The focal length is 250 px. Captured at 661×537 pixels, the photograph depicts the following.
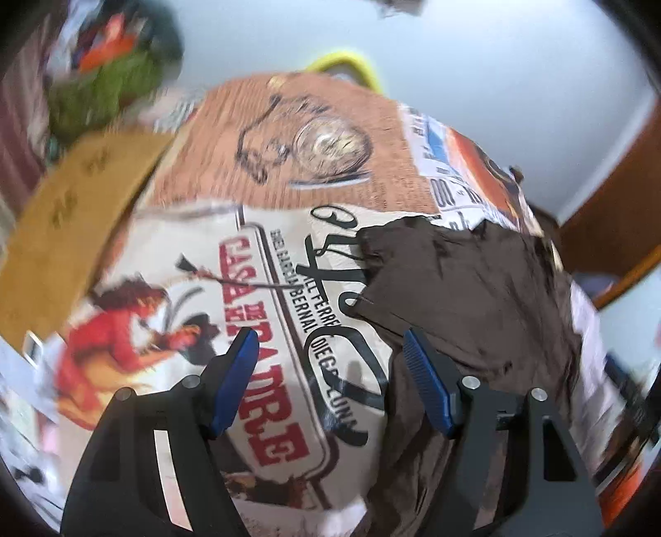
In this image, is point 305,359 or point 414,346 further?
point 305,359

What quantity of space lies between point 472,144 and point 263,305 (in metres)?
0.602

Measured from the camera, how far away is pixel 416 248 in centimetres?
26.0

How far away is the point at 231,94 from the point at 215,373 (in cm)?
51.9

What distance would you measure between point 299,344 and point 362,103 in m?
0.500

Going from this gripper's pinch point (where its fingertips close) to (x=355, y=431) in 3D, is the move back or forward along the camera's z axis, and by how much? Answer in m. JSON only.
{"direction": "forward", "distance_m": 0.020}

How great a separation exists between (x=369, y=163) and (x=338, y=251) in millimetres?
181

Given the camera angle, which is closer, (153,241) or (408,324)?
(408,324)

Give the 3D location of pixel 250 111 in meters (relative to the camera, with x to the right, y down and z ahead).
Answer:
(-0.148, -0.286, 0.385)

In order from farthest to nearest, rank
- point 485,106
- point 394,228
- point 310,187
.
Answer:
point 485,106, point 310,187, point 394,228

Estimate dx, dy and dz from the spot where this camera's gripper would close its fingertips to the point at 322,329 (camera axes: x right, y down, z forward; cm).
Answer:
(-0.8, 1.7, 7.8)

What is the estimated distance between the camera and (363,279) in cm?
24.5

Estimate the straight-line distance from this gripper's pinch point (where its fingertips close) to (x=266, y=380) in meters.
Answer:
0.073

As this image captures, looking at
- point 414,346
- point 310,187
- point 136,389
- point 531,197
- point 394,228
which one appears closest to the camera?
point 414,346

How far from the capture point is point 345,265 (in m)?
0.259

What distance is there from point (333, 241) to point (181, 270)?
0.564ft

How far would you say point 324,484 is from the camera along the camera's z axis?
125mm

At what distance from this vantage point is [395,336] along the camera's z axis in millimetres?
195

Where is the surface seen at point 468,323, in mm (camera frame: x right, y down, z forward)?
(125, 51, 204)

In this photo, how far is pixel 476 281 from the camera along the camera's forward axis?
24.2cm

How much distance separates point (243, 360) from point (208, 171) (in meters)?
0.312

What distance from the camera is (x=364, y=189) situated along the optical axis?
352 mm

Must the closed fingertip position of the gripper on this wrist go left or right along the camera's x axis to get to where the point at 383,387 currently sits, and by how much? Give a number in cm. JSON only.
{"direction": "right", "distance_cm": 3.9}

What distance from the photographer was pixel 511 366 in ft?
0.609

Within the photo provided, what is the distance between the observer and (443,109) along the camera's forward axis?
1087mm

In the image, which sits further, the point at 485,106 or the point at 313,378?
the point at 485,106

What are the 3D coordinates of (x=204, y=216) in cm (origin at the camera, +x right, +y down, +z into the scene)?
(-16.2, -6.5, 29.0)
